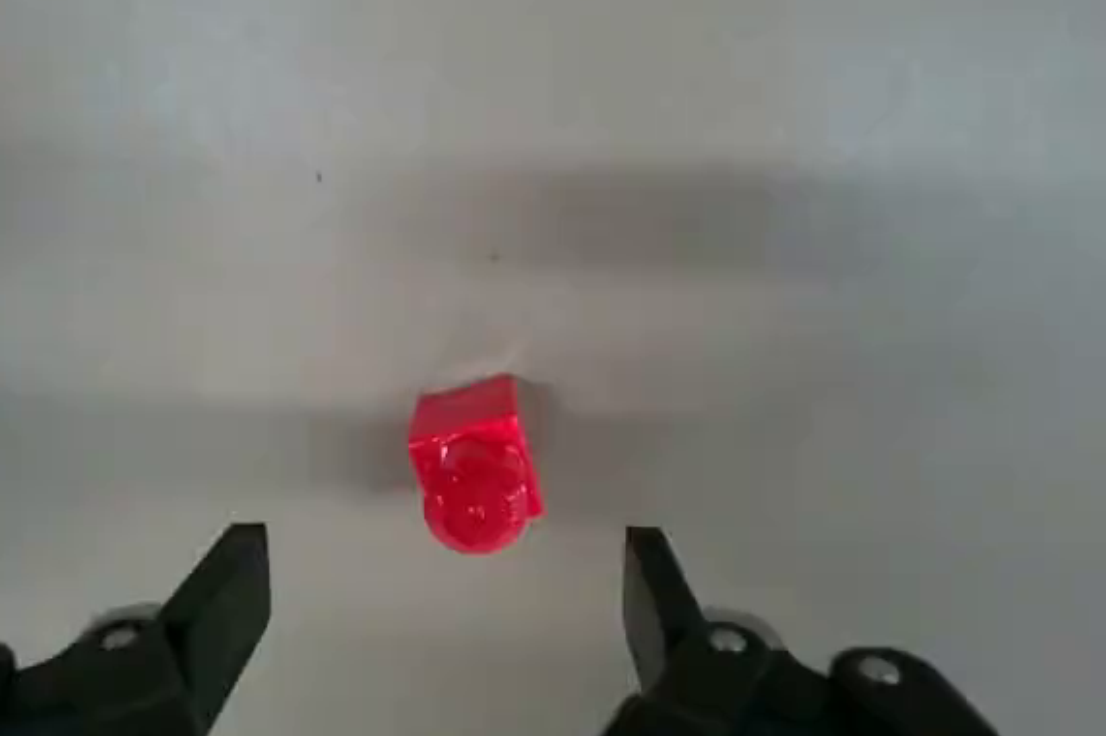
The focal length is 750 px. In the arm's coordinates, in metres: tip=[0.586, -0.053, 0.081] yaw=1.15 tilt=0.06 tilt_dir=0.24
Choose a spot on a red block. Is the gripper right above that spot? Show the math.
Red block: at (467, 430)
Spot straight below the gripper: (454, 474)
Error right in the image ≈ 0.004 m
Error up in the image ≈ 0.008 m
Image right, in the arm's axes = (cos(yaw), sin(yaw)) = (cos(1.15), sin(1.15)) = (0.408, 0.913)
Image up, in the arm's axes = (-sin(yaw), cos(yaw)) = (-0.913, 0.408)
Move = error right × image right + error up × image up = 0.004 × (0.408, 0.913) + 0.008 × (-0.913, 0.408) = (-0.006, 0.007) m
New position = tip + move = (0.586, -0.053) + (-0.006, 0.007) = (0.580, -0.046) m
Length of the move = √((-0.006)² + 0.007²) = 0.009 m
Lined up (within 0.02 m)? 0.009 < 0.02, so yes
